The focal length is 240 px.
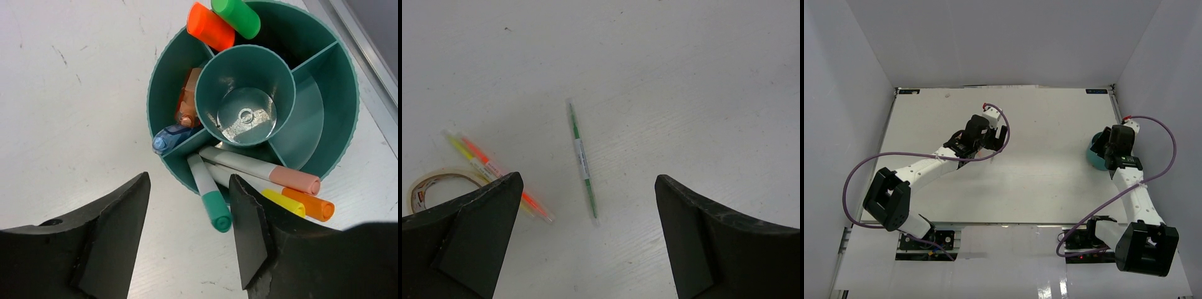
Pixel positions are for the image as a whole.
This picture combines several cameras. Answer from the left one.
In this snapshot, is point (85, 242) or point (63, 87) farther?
point (63, 87)

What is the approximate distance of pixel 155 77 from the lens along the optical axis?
190mm

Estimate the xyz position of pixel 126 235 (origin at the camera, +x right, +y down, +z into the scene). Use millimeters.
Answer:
(-31, 35, 104)

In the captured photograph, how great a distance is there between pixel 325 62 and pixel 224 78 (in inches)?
3.11

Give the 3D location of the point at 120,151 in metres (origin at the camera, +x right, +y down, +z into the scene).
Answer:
(-0.095, -0.002, 0.296)

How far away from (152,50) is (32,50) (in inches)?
6.80

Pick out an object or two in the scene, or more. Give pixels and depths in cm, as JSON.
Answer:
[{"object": "teal-capped marker", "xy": [210, 198], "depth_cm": 14.7}, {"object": "orange cap", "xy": [208, 26], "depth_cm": 16.2}, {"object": "orange-tipped marker", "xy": [311, 208], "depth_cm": 13.7}, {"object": "pink-capped marker", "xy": [274, 173], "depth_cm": 15.6}, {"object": "teal cup", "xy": [338, 75], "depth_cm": 17.6}, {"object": "light blue pen", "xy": [169, 139], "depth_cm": 17.1}]

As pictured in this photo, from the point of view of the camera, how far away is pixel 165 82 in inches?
8.13

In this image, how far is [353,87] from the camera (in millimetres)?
160

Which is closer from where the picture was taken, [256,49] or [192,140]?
[256,49]

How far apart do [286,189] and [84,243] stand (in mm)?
119

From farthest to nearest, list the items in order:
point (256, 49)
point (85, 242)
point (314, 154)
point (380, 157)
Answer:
point (380, 157) > point (314, 154) > point (256, 49) > point (85, 242)

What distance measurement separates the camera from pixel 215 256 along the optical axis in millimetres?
272

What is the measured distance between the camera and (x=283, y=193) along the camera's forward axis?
147mm

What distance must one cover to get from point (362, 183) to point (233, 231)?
0.142 meters

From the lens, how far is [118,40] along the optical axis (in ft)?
0.975

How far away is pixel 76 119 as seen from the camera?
1.011 ft

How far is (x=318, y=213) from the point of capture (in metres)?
0.135
